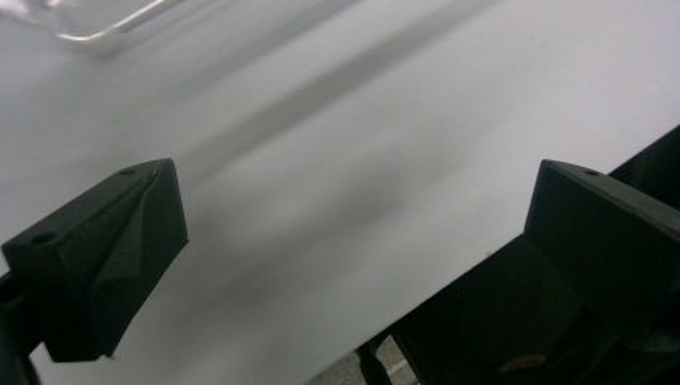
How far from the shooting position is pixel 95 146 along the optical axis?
0.313 feet

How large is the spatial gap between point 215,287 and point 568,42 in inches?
5.98

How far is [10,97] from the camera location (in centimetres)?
8.8

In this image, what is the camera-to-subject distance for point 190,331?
11.5 centimetres

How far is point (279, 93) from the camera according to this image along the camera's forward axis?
0.105 meters

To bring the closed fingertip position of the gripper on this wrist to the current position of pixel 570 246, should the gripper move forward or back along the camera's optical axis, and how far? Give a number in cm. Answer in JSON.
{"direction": "back", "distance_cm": 2.9}

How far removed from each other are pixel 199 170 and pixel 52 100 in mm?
40

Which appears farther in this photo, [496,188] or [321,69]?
[496,188]

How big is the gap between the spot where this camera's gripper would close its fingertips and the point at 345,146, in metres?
0.013

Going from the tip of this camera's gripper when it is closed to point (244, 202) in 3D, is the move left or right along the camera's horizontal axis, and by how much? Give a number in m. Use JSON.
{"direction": "left", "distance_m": 0.035}

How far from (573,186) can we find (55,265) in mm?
99

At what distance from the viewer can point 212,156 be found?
0.104m

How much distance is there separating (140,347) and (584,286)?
12.7 cm

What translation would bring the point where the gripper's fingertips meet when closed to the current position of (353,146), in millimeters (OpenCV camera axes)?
(0, -11, 7)

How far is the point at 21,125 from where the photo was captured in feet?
0.296

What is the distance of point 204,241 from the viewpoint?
0.109 m

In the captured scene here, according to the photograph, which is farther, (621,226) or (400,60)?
(400,60)

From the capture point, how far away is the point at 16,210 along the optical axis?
0.094 m

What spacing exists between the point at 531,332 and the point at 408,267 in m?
0.145

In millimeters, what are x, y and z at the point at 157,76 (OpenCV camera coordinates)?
(-50, -32, 96)

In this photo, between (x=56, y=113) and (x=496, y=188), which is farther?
(x=496, y=188)

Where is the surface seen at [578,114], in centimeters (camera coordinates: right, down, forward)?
(9.3, -3.1, 13.5)

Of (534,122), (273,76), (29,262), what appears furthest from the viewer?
(534,122)

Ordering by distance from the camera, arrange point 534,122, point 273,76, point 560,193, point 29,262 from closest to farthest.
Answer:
1. point 29,262
2. point 560,193
3. point 273,76
4. point 534,122

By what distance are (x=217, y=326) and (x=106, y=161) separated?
62 mm

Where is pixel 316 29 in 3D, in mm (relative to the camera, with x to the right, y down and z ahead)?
(-7, -49, 104)

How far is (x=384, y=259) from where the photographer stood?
0.127 meters
